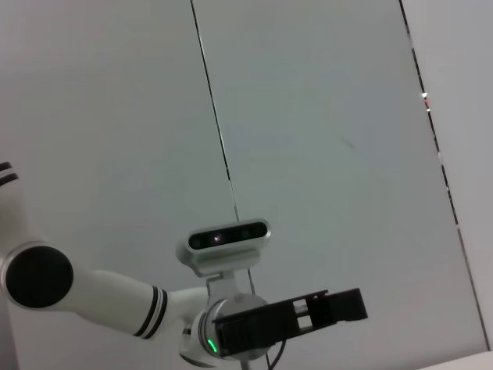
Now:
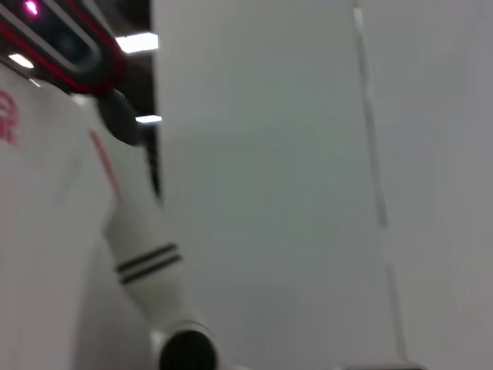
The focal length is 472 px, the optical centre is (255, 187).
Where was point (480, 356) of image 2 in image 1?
[318, 254]
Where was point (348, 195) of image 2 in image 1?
[192, 128]
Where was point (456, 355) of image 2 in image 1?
[299, 257]
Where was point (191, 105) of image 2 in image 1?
[9, 44]
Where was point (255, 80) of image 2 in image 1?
[81, 14]
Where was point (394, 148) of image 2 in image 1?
[229, 79]
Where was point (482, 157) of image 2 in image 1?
[305, 83]
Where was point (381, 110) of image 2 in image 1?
[214, 44]
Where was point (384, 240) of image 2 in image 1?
[229, 166]
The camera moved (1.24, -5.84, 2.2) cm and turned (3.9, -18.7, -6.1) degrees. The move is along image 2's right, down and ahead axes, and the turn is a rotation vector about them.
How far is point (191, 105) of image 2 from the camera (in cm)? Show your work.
Match in image 1: (9, 44)
Lens distortion: small
Without the rotation = (9, 44) rotated by (-3.9, 18.7, 6.1) degrees = (197, 76)
Parallax in y = 76 - 105 = -29 px
Pixels from centre = 76 - 187 = -111 px
Depth = (focal length * move down - pixels from centre * move ahead) / parallax = (472 * (-5.84) - (-111) * 2.2) / (-29) = (-2756.48 - (-244.2)) / (-29) = -2512.28 / (-29) = 86.6 cm
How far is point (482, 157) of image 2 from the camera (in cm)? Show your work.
Match in image 1: (305, 83)
Lens distortion: small
Without the rotation = (305, 83) rotated by (-3.9, 18.7, 6.1) degrees = (481, 123)
Parallax in y = 123 - 157 = -34 px
Pixels from centre = 123 - 187 = -64 px
Depth = (focal length * move down - pixels from centre * move ahead) / parallax = (472 * (-5.84) - (-64) * 2.2) / (-34) = (-2756.48 - (-140.8)) / (-34) = -2615.68 / (-34) = 76.9 cm
